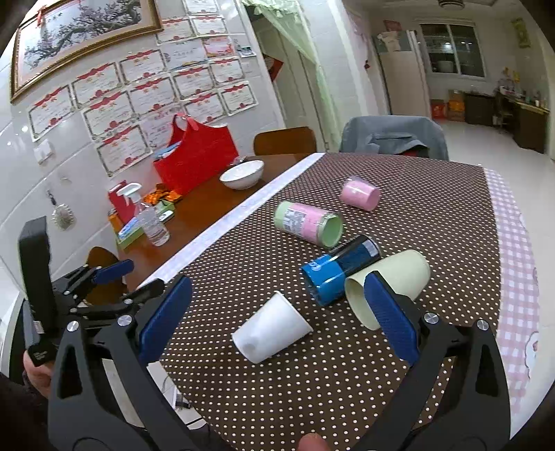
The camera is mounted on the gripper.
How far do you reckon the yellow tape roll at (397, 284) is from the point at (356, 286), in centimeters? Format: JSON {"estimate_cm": null}
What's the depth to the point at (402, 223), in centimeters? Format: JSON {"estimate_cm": 37.1}
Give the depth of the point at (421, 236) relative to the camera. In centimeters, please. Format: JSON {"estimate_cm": 32.5}
